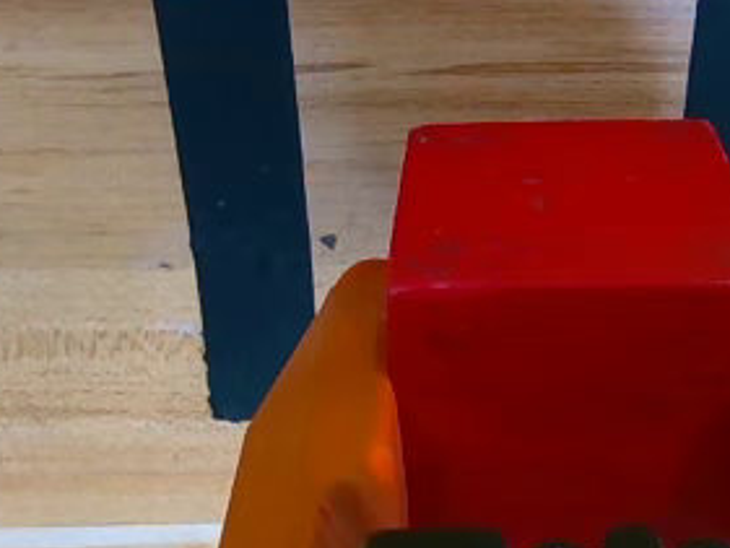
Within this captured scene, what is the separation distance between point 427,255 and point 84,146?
0.08m

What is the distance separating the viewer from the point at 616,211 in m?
0.12

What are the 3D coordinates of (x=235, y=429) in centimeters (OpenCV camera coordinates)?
(-2.4, 2.9, 19.9)

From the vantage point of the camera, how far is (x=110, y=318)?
18.7 cm

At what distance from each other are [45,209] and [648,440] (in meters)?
0.11

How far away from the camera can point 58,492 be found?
0.686 ft

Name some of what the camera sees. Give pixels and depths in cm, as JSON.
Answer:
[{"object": "red cube", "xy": [575, 320], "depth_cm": 10.6}, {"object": "tape square", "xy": [235, 94], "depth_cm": 16.3}]

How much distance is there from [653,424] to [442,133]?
0.05 meters

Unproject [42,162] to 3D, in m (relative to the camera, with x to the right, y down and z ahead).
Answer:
(-0.051, -0.018, 0.171)

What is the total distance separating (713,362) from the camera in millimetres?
108

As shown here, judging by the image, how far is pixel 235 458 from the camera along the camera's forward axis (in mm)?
202

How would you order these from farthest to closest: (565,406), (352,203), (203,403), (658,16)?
1. (203,403)
2. (352,203)
3. (658,16)
4. (565,406)

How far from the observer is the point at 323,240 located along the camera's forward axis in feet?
0.58

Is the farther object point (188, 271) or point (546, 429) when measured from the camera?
point (188, 271)

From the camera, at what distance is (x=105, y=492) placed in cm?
20.9

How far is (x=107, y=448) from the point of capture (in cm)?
20.3

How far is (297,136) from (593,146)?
56mm

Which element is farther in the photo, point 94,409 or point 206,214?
point 94,409
